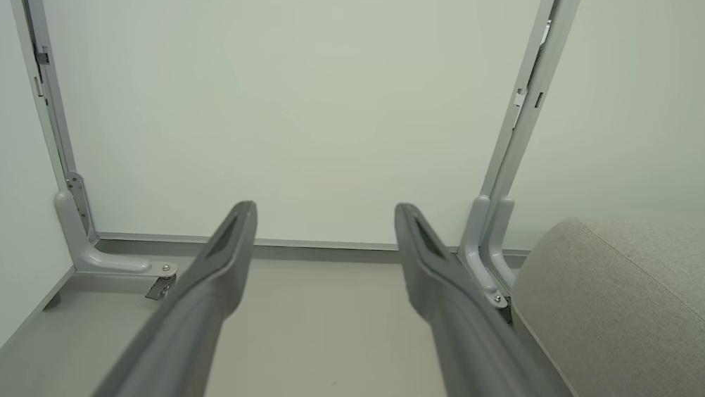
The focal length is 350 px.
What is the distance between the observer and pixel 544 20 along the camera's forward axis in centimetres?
72.2

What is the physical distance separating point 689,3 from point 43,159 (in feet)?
4.32

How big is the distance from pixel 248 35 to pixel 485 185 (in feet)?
2.10

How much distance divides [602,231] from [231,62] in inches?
28.49

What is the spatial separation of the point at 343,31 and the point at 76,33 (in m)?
0.50

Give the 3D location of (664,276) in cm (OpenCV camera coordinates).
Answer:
(42.5, 10.7, 49.6)

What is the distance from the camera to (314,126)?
29.11 inches

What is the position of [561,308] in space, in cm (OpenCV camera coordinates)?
(34.9, 18.5, 60.8)

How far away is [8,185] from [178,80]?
33.9 cm

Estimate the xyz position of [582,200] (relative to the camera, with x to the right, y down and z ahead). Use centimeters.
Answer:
(59.6, 0.5, 94.4)

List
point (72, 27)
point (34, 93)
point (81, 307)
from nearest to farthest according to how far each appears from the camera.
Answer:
1. point (34, 93)
2. point (72, 27)
3. point (81, 307)

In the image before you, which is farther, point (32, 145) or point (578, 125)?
point (578, 125)

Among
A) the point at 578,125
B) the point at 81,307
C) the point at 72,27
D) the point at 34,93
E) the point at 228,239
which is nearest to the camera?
the point at 228,239

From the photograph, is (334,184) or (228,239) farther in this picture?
(334,184)

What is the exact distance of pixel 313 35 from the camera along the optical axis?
0.66m

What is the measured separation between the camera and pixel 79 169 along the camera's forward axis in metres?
0.69

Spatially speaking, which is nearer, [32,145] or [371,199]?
[32,145]

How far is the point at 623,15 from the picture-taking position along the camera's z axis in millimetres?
735

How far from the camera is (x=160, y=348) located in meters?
0.06

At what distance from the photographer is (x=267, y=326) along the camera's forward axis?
2.361ft

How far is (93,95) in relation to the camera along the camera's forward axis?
0.63 meters

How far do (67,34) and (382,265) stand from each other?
87.7 centimetres

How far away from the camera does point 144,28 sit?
59.1 centimetres
